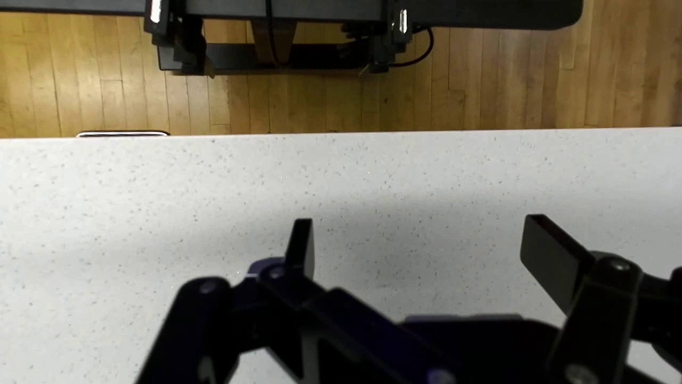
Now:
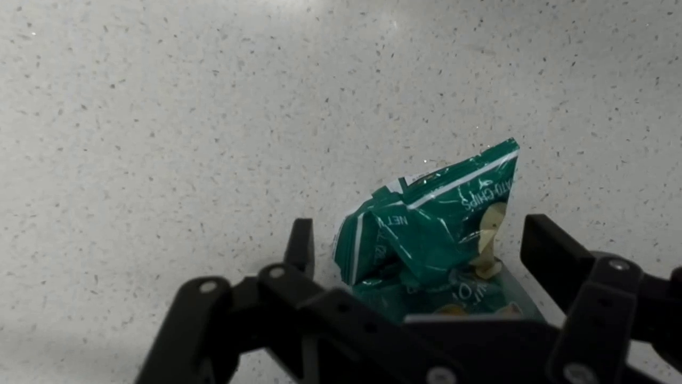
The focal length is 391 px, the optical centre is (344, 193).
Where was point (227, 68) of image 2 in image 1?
hidden
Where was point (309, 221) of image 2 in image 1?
on the gripper
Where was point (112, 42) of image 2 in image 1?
hidden
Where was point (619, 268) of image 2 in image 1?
on the gripper
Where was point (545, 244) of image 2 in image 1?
on the gripper
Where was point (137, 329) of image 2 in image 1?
out of view
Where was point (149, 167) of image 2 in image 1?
out of view
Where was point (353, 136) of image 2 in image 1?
hidden
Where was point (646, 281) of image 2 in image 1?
on the gripper
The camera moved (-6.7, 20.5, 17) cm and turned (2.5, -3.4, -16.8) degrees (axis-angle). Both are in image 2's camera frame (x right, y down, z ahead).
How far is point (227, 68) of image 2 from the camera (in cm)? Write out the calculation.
Match in image 1: hidden, so can't triangulate
Depth: about 21.0 cm
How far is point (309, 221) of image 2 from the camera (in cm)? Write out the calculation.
Match in image 1: it moves with the camera, so can't triangulate
Depth: about 15.4 cm
